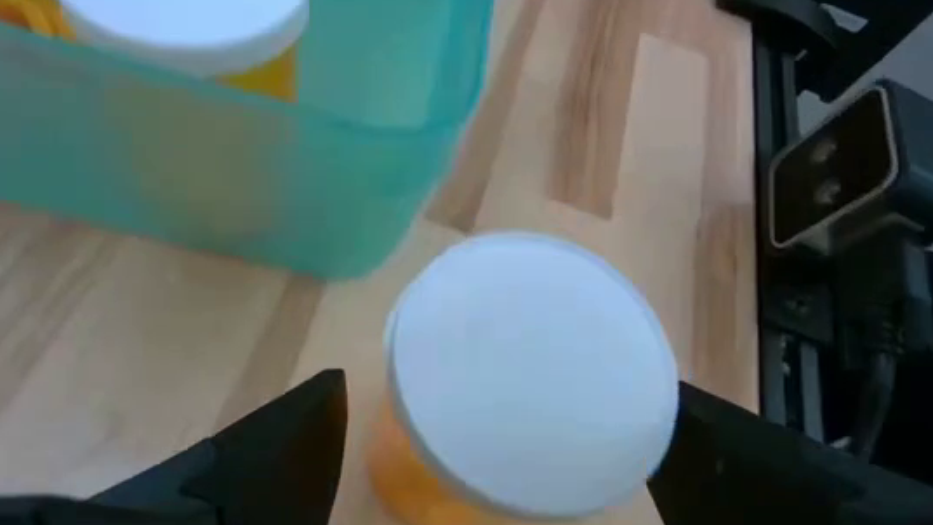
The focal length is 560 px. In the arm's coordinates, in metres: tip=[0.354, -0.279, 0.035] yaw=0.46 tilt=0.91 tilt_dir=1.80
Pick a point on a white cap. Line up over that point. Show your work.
White cap: at (207, 26)
Spot straight below the gripper: (494, 394)
Offset right in the image ≈ -0.062 m
Offset up in the image ≈ 0.057 m
Image right, in the arm's axes = (cos(yaw), sin(yaw)) = (cos(0.46), sin(0.46)) = (0.896, 0.444)
Image up, in the arm's axes = (-sin(yaw), cos(yaw)) = (-0.444, 0.896)
Move = offset right * image right + offset up * image up = -0.062 * (0.896, 0.444) + 0.057 * (-0.444, 0.896) = (-0.081, 0.024) m
Target = tip + move = (0.354, -0.279) + (-0.081, 0.024) = (0.273, -0.255) m
Distance to move = sqrt((-0.081)^2 + 0.024^2) = 0.084 m
Lined up already (within 0.02 m)? 0.084 >= 0.02, so no
